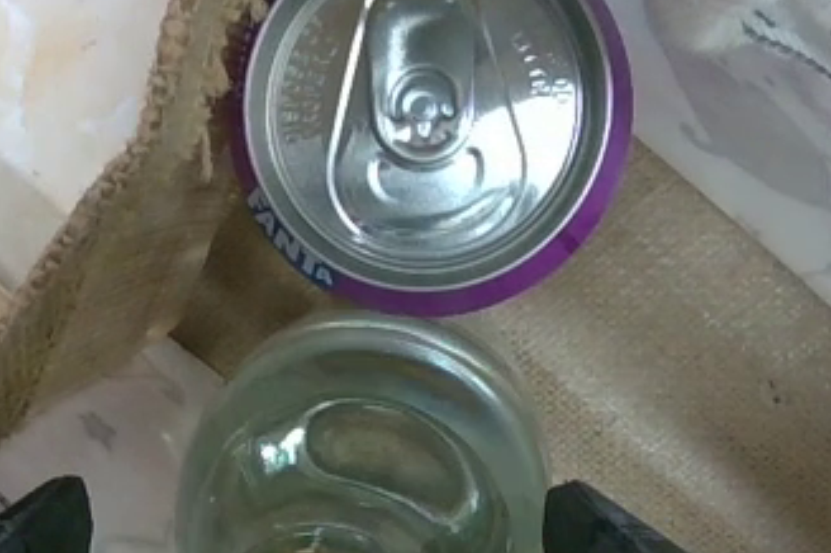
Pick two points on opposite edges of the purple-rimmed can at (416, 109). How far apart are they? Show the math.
Real size ~ 5.7 cm
Endpoints: (247, 77), (625, 149)
Size in pixels = sqrt((625 - 247)**2 + (149 - 77)**2) = 385 px
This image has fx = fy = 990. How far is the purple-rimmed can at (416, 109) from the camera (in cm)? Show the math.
Distance = focal length * real size / size in pixels = 990 * 5.7 / 385 = 14.7 cm
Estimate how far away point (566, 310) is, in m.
0.26
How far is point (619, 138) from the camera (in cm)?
14.7
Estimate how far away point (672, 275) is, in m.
0.25
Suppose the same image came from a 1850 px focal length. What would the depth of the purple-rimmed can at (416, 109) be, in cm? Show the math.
Distance = focal length * real size / size in pixels = 1850 * 5.7 / 385 = 27.4 cm
